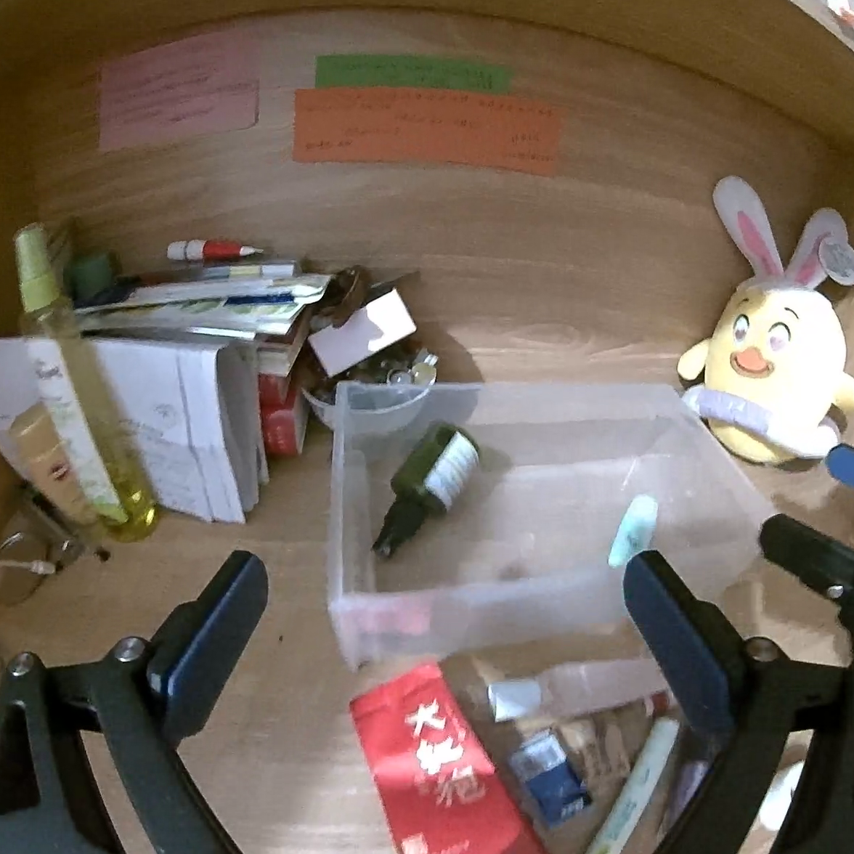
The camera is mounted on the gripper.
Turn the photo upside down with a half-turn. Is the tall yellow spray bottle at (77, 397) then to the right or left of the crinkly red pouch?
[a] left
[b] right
[b] right
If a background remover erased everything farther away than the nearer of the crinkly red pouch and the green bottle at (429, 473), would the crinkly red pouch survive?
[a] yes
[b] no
[a] yes
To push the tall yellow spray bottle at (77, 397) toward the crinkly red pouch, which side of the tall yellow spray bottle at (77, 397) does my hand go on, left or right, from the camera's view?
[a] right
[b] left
[b] left
